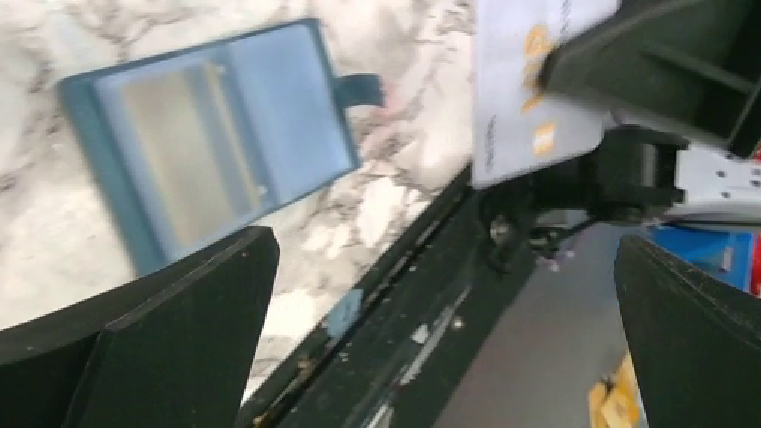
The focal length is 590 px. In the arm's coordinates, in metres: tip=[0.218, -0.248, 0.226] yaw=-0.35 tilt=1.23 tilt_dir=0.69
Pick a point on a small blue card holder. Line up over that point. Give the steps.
Small blue card holder: at (214, 133)
Spot straight below the gripper: (84, 235)
Offset right in the picture ≈ 0.057 m
Offset up in the picture ≈ 0.054 m
Picture right, in the arm's axes = (cos(yaw), sin(yaw)) = (cos(-0.35), sin(-0.35)) = (0.939, -0.343)
Picture up, in the arm's axes = (-sin(yaw), cos(yaw)) = (0.343, 0.939)
Move = offset right × picture right + offset up × picture up = 0.057 × (0.939, -0.343) + 0.054 × (0.343, 0.939) = (0.072, 0.031) m
Target = tip + move = (0.218, -0.248) + (0.072, 0.031) = (0.290, -0.217) m
Distance to move = √(0.072² + 0.031²) = 0.078 m
Lined up before the move (within 0.02 m)? 0.078 ≥ 0.02, so no
